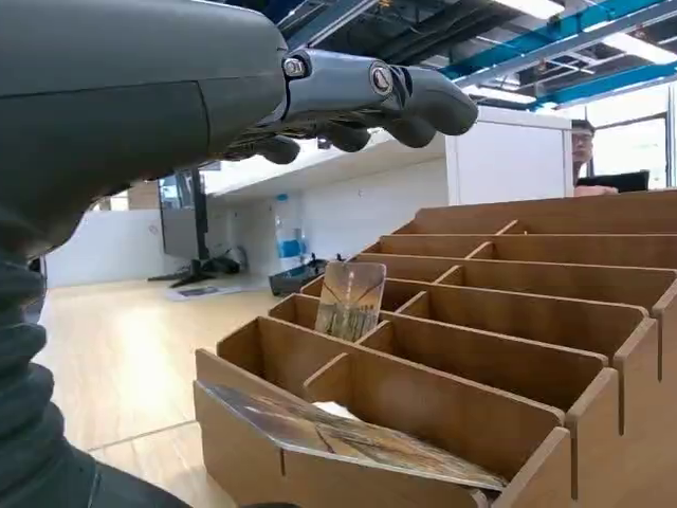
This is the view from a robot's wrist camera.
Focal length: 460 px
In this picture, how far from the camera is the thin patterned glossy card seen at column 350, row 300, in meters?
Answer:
about 0.232 m
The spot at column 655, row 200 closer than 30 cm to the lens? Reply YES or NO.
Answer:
YES
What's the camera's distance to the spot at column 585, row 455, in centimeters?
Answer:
about 11.4 cm
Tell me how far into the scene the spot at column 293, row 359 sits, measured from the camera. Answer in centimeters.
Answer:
about 23.5 cm
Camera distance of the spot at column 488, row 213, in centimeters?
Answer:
about 27.7 cm
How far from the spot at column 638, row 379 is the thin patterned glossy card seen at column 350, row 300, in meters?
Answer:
about 0.132 m
